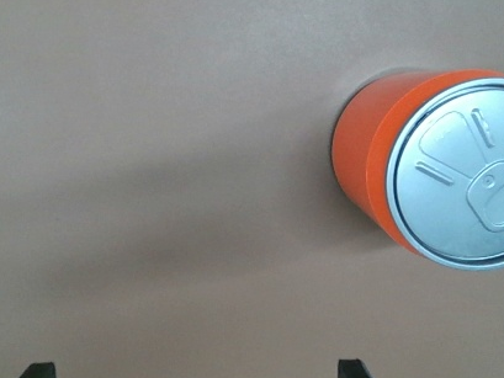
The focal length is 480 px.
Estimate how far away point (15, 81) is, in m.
0.59
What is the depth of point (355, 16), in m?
0.56
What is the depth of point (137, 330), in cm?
66.4
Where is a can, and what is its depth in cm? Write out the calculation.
Position in the image: (463, 161)
Endpoints: (458, 70), (458, 267)
Apparent size = 267 − 70 = 197 px
Physical size ≈ 17.0 cm
Distance = focal length × physical size ÷ apparent size = 480 × 17.0 ÷ 197 = 41.4 cm
